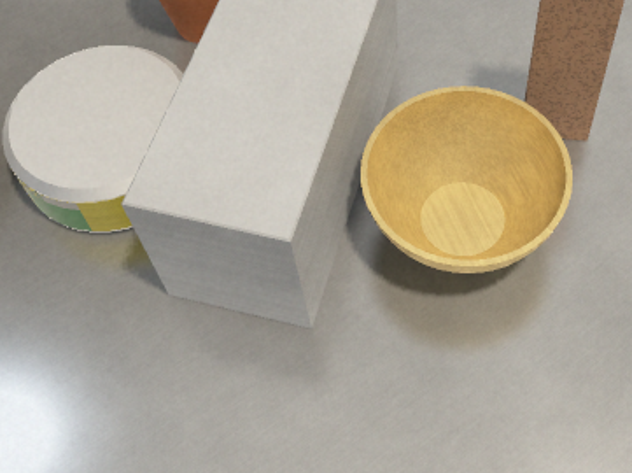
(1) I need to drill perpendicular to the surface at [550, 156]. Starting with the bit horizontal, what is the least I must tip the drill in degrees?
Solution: 17
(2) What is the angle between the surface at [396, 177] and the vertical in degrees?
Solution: 33
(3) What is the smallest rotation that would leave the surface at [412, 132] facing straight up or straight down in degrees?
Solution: 66
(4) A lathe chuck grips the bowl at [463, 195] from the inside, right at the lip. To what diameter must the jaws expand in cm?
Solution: 8
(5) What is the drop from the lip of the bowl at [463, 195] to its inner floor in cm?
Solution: 4
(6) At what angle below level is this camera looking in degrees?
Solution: 61
